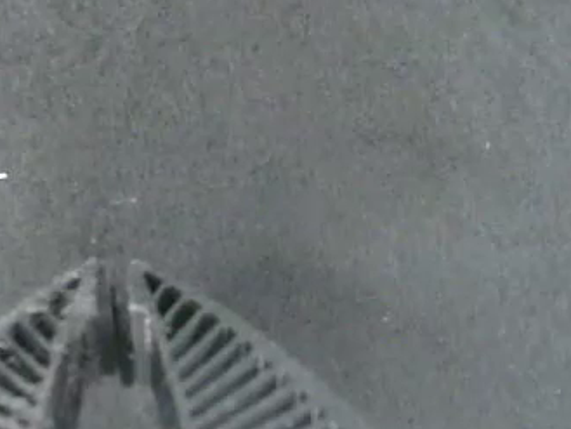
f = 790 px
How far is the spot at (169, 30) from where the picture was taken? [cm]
15 cm
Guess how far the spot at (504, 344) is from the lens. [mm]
164 mm
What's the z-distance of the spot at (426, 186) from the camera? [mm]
160 mm
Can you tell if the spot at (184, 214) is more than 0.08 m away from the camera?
yes
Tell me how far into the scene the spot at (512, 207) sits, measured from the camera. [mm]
165 mm
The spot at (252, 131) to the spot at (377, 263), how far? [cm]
4 cm
